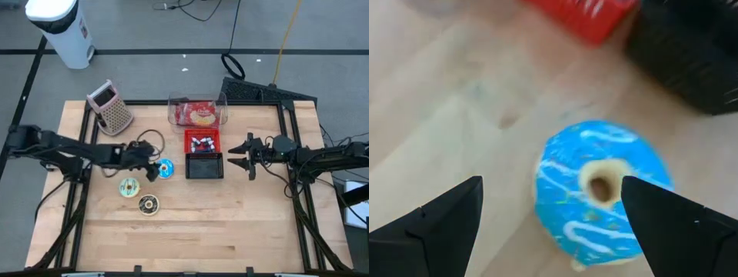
1. Relative to where the hand is now, is the donut @ (600, 188) left or right?
Right.
2. Which vertical way does the arm shift, in its camera's picture, to aim straight at the donut @ (600, 188)?
Down.
3. Along the approach axis only, how far from the fingertips to the donut @ (600, 188)?
0.032 metres.
